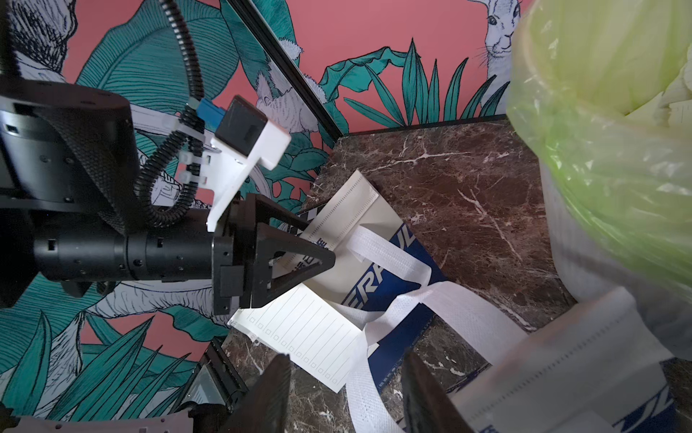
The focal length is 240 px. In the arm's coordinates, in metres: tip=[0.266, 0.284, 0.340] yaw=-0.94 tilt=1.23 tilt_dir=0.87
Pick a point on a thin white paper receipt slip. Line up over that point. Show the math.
Thin white paper receipt slip: at (299, 325)
Going straight down, the gripper lands at: (486, 415)
Offset right in the picture ≈ -0.124 m
Offset up in the picture ≈ 0.062 m
Picture right, in the arm's axes = (cos(yaw), sin(yaw)) = (cos(-0.94), sin(-0.94)) = (0.590, -0.808)
Picture up, in the arm's axes = (-sin(yaw), cos(yaw)) = (0.808, 0.590)
Move = offset right × picture right + offset up × picture up = -0.124 × (0.590, -0.808) + 0.062 × (0.808, 0.590) = (-0.023, 0.137) m
Goal = tip + move = (0.266, 0.284) + (-0.023, 0.137) = (0.243, 0.421) m
Length of the move = √((-0.023)² + 0.137²) = 0.139 m
Lined up to begin with (within 0.02 m)? 0.139 ≥ 0.02, so no
